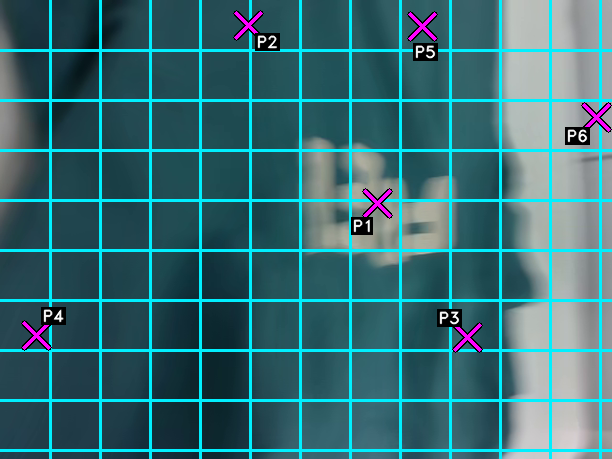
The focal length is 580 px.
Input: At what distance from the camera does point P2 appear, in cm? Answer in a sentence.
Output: In camera coordinates, point P2 has a depth of 21.5 centimeters.
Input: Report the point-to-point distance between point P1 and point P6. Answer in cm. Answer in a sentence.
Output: The Euclidean distance from point P1 to point P6 measures 65.8 centimeters.
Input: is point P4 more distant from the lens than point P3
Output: No.
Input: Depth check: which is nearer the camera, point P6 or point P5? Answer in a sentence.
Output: Point P6 and point P5 differ in depth, and the closer of them is point P5.
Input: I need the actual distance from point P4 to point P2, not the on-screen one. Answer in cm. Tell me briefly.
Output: Straight-line distance, point P4 to point P2: 13.2 centimeters.
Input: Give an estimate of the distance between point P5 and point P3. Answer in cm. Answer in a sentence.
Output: Point P5 and point P3 sit about 21.1 centimeters from each other.
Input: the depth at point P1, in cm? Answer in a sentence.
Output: From the lens, point P1 is about 31.8 centimeters away.
